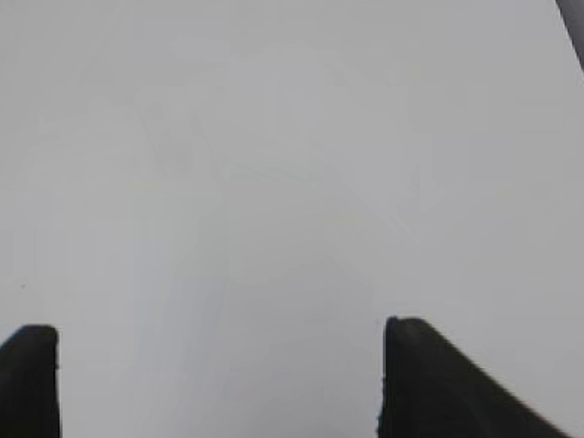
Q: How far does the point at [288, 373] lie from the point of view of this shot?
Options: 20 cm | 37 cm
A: 37 cm
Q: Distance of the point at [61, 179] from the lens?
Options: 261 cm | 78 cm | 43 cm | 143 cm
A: 43 cm
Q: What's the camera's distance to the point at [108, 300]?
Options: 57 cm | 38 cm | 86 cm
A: 38 cm
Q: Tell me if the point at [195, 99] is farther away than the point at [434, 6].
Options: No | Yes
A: No
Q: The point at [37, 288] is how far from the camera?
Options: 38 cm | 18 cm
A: 38 cm
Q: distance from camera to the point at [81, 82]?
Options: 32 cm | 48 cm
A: 48 cm
